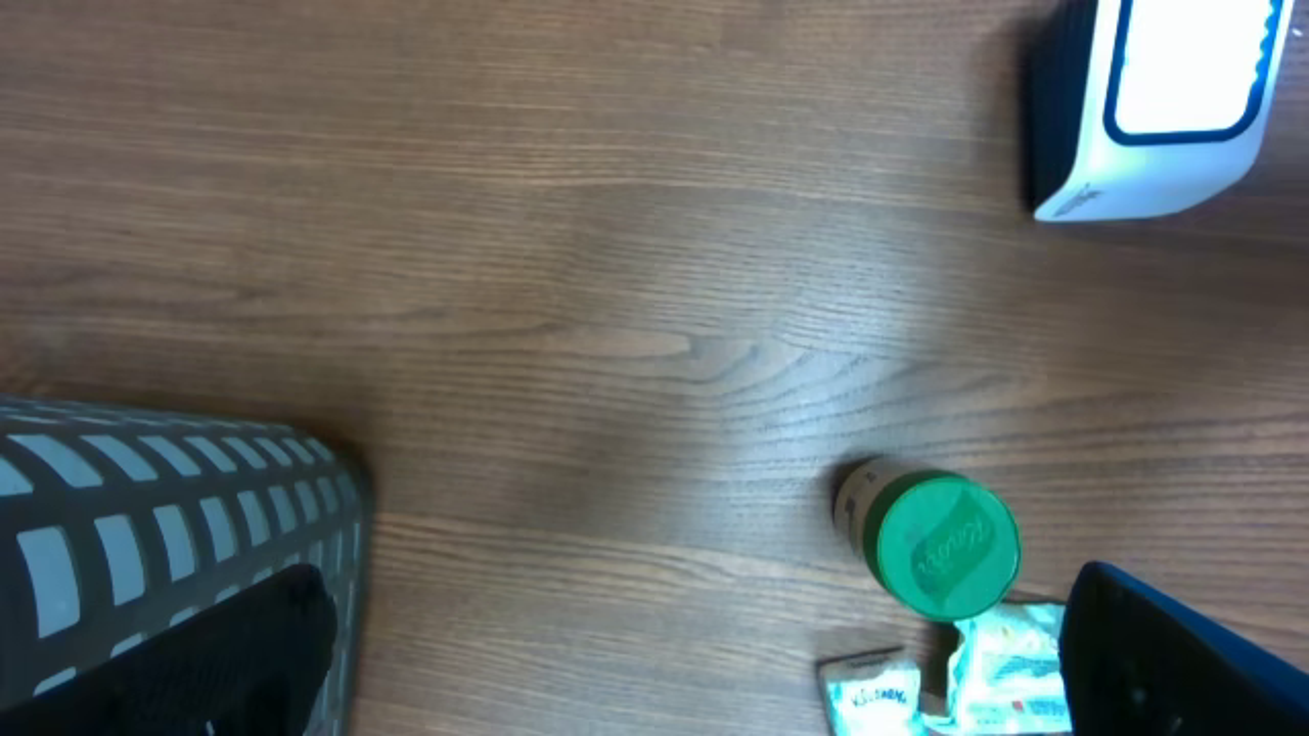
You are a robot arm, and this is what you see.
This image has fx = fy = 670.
With axes x right, y down, z forward, give the vector in inches that goes from the camera to the jar lid. Answer: (5.1, 3.1, 11.7)
